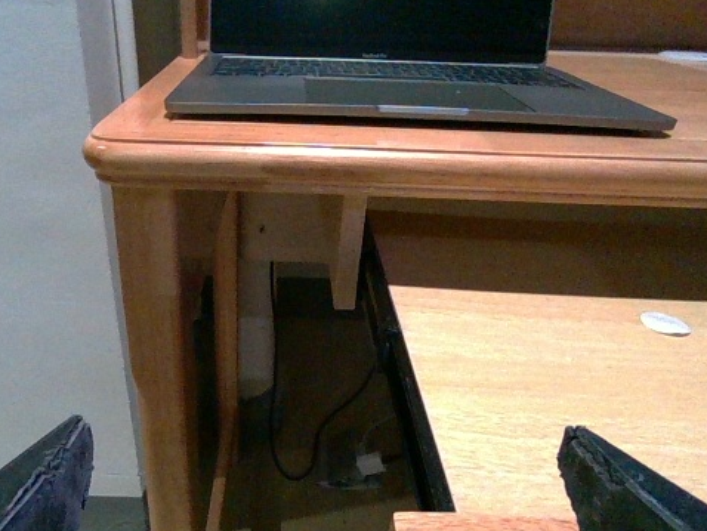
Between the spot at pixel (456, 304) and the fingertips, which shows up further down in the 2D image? In the 2D image, the fingertips appear further down.
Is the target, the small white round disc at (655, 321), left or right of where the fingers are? Hmm, right.
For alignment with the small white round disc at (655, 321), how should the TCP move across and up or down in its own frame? The gripper should go 20.8 cm to the right and 9.8 cm down.
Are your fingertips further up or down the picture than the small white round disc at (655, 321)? In the picture, the fingertips appear further down.
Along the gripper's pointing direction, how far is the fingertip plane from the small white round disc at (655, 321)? Roughly 20.9 cm.
